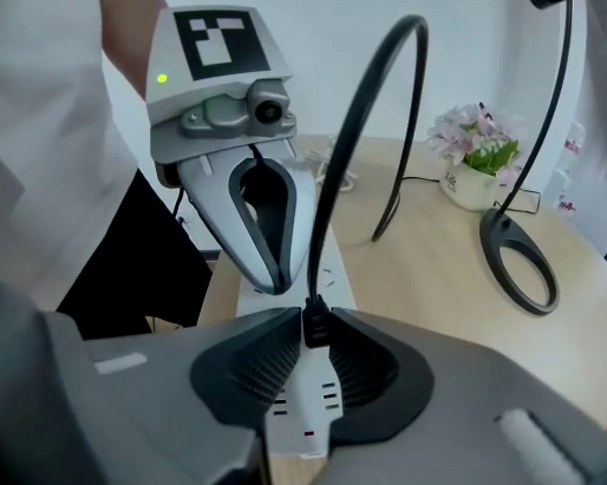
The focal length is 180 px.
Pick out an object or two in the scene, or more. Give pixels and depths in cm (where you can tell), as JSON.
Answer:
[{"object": "black lamp plug", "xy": [314, 310], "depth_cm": 11.3}, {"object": "strip", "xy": [301, 401]}]

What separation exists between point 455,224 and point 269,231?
298mm

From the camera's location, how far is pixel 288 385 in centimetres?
9.7

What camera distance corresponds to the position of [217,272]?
7.54 inches

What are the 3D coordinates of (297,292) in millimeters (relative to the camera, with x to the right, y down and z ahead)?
(-5, 40, 142)

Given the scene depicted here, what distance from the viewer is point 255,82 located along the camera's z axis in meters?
0.079

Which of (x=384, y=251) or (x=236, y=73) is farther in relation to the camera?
(x=384, y=251)

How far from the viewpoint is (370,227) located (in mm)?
241

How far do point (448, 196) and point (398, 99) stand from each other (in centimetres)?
55.8

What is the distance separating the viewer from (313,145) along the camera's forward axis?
522mm

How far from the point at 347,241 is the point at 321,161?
24.6 centimetres

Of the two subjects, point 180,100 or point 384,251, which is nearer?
point 180,100

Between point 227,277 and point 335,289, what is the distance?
115mm

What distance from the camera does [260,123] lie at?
9.6 cm

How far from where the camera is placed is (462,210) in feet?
0.879

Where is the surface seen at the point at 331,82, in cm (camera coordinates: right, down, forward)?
(9.6, -59.3, 50.3)

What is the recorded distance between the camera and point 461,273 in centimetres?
17.7

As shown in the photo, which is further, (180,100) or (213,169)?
(213,169)
